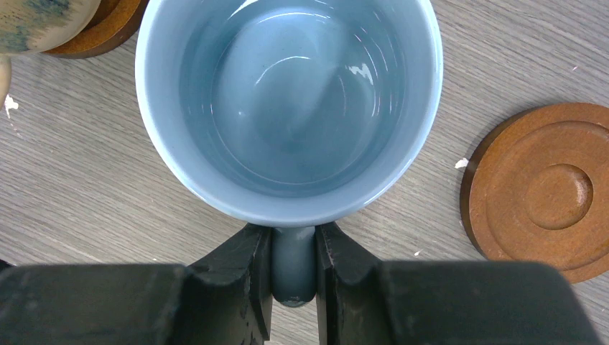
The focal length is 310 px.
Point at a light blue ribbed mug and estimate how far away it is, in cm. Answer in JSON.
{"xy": [290, 85], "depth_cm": 15.9}
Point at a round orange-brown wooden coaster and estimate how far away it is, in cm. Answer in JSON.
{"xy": [536, 183], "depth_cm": 18.4}
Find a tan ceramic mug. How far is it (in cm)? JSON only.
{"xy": [41, 23], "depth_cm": 12.7}
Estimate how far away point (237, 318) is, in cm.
6.4
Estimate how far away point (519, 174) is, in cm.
18.1
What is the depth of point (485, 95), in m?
0.18
